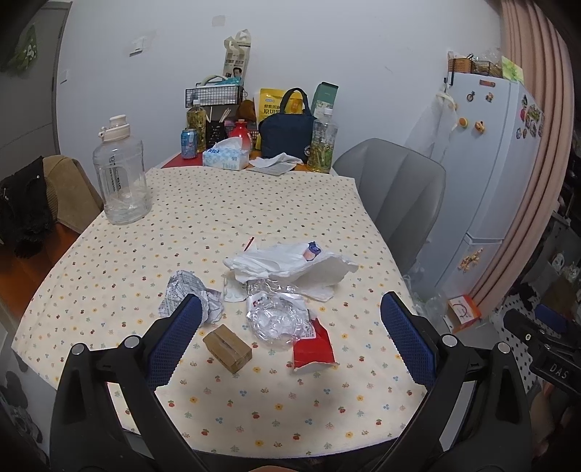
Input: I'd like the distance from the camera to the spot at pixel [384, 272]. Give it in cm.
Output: 36.9 centimetres
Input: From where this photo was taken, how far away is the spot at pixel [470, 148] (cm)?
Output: 80.8 centimetres
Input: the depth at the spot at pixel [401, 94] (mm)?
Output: 951 millimetres
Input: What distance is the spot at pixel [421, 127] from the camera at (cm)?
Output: 104.1 centimetres
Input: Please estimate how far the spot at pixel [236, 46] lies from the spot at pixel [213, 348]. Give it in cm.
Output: 107.3 centimetres
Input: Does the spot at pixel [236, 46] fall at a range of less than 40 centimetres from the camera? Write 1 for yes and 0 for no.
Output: 0
